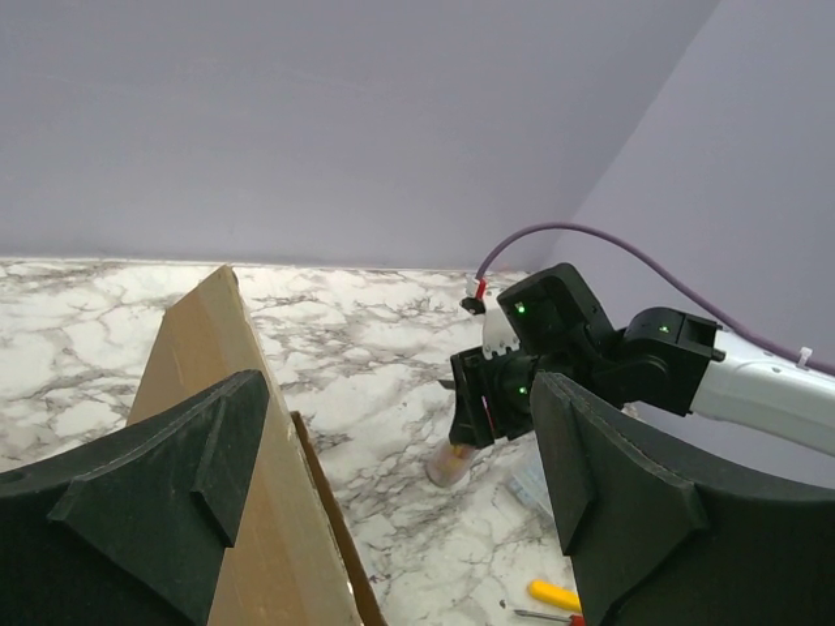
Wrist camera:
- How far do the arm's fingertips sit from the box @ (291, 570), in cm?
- ~15.6 cm
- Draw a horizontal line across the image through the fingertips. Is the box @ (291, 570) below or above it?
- below
